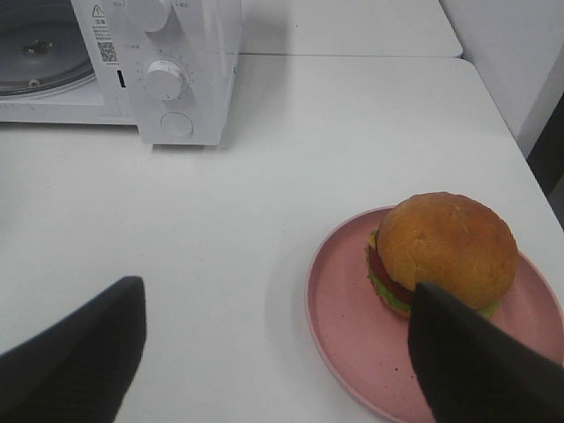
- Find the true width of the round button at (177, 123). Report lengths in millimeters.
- My estimate is 36 millimeters.
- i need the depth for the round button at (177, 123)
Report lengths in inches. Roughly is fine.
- Maybe 20 inches.
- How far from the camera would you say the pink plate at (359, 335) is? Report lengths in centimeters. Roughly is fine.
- 36 centimeters.
